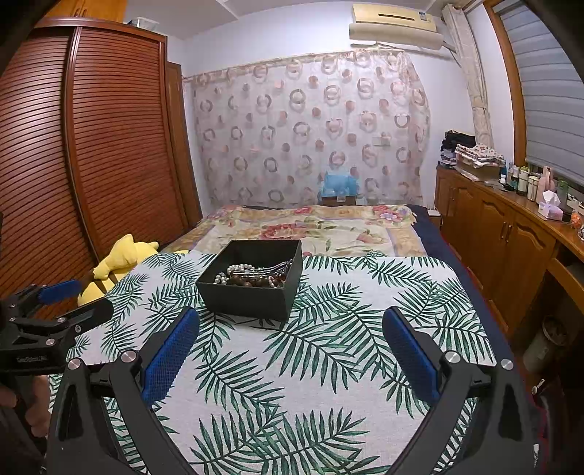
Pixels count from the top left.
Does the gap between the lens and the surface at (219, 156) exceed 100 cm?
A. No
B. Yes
B
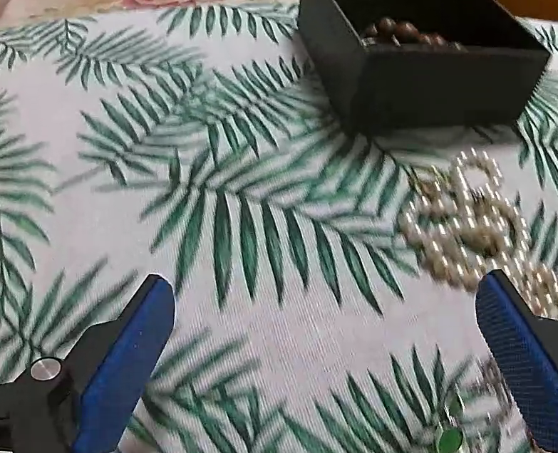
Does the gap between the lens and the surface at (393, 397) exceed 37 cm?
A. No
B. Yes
A
